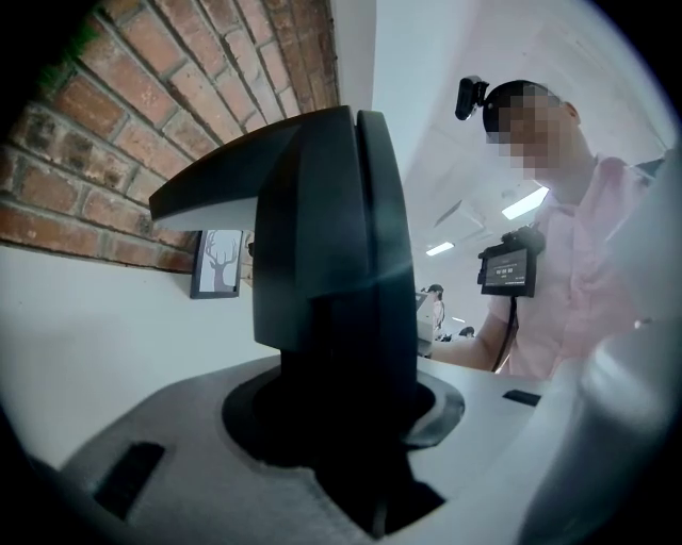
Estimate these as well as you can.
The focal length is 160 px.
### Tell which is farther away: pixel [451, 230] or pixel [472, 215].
pixel [451, 230]

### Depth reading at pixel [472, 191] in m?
1.68 m

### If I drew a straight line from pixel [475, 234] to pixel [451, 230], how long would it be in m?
0.43 m

